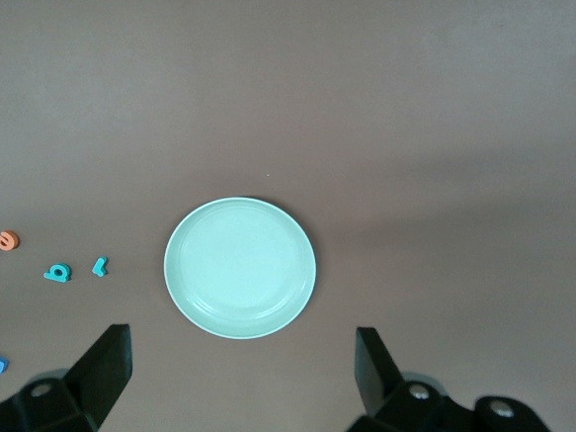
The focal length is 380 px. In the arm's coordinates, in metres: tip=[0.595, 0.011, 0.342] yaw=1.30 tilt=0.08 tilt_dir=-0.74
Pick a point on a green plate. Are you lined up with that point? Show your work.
Green plate: at (241, 268)
Going straight down, the gripper lands at: (270, 192)
Error right in the image ≈ -0.041 m
Error up in the image ≈ -0.105 m
Image right, in the arm's axes = (cos(yaw), sin(yaw)) = (cos(1.30), sin(1.30)) = (0.267, 0.964)
Image up, in the arm's axes = (-sin(yaw), cos(yaw)) = (-0.964, 0.267)
Move = error right * image right + error up * image up = -0.041 * (0.267, 0.964) + (-0.105) * (-0.964, 0.267) = (0.090, -0.068) m
Goal = tip + move = (0.595, 0.011) + (0.090, -0.068) = (0.685, -0.057) m
Length of the move = sqrt(0.090^2 + (-0.068)^2) = 0.113 m
Lined up (within 0.02 m)? 0.113 >= 0.02, so no
